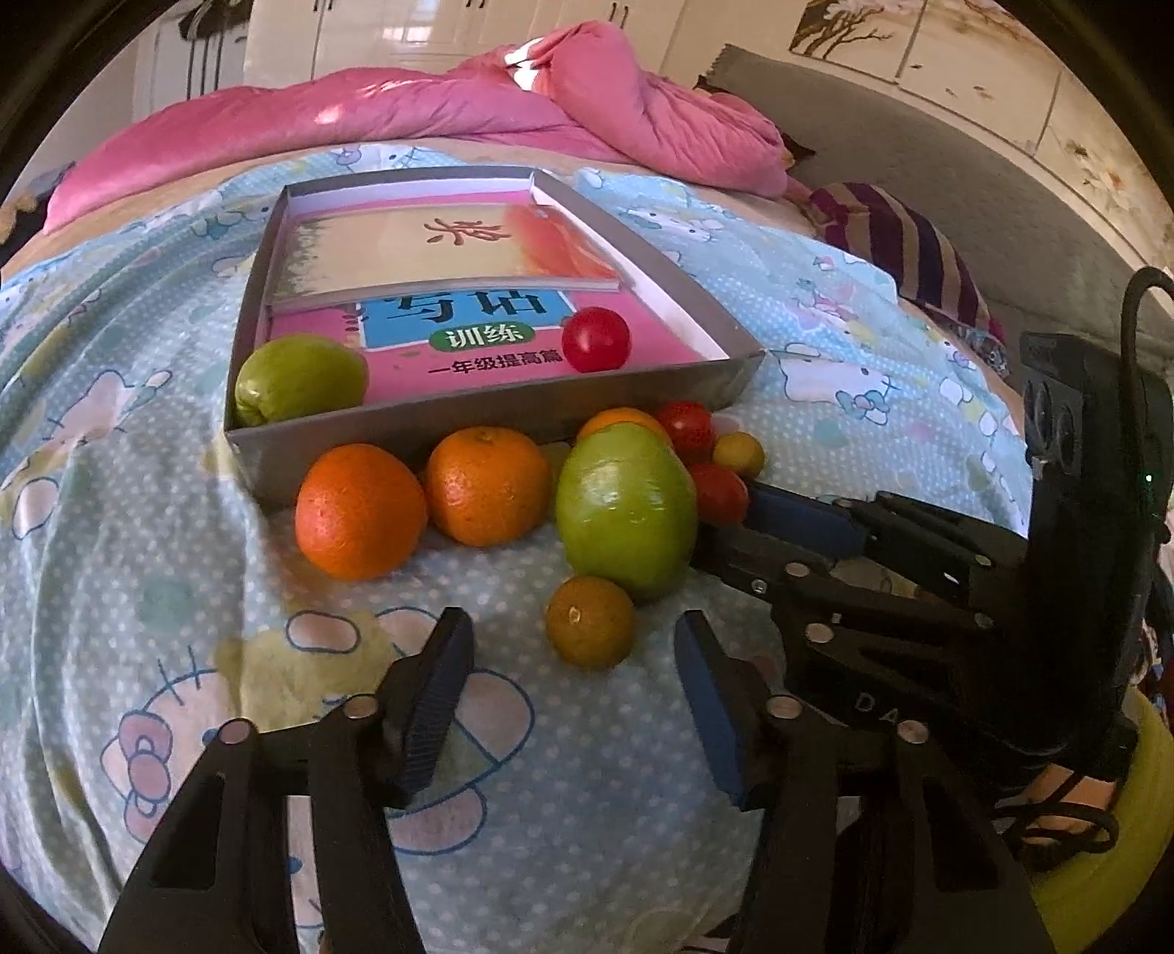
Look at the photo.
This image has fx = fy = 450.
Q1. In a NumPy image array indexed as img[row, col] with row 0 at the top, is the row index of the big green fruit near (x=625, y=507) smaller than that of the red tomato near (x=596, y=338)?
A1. no

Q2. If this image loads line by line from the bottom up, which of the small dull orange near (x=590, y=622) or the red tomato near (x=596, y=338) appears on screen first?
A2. the small dull orange

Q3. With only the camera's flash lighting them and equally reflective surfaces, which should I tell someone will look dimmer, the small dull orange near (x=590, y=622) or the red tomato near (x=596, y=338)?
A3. the red tomato

